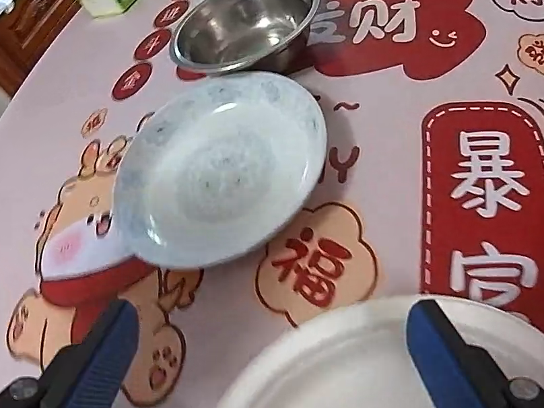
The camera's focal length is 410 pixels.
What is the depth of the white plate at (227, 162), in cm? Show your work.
Actual size ≈ 17.6 cm
Edges: (126, 239), (314, 99)
Size in the image = √((314 - 126)² + (239 - 99)²) = 234 px
Depth = focal length × actual size / size in the image = 410 × 17.6 / 234 = 30.8 cm
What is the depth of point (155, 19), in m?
0.536
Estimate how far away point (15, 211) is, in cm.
41.4
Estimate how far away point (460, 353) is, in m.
0.085
